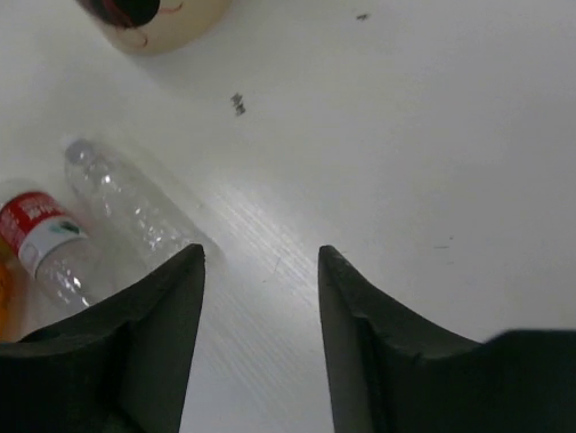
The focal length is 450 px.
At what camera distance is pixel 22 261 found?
41.5 cm

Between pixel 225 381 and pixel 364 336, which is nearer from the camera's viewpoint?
pixel 364 336

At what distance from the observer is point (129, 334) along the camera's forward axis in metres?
0.08

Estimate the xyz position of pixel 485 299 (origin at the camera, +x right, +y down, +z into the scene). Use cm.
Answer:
(15.2, 6.4, 35.1)

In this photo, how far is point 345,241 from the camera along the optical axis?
397mm

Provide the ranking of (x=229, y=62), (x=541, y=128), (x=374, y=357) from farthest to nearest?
1. (x=229, y=62)
2. (x=541, y=128)
3. (x=374, y=357)

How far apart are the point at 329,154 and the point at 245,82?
139 mm

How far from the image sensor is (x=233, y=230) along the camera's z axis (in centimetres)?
43.0

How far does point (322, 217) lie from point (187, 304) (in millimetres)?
298

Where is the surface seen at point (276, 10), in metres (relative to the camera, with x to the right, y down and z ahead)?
(-0.014, -0.246, 0.525)

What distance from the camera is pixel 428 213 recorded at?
38.8 cm

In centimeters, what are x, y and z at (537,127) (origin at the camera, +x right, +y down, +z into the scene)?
(21.8, -7.8, 39.1)

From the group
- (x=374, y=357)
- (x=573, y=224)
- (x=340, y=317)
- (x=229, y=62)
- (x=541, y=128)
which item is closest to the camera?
(x=374, y=357)

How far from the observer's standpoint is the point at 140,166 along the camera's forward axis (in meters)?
0.49

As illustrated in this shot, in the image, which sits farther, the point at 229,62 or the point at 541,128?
the point at 229,62

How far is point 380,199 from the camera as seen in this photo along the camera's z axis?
0.40 meters

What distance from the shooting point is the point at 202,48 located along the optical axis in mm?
534

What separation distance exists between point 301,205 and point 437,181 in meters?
0.12

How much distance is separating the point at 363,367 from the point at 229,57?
1.648 feet

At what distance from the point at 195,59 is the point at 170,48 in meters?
0.04

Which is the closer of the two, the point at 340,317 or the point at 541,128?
the point at 340,317

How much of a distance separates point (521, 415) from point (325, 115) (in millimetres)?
436

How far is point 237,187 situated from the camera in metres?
0.45
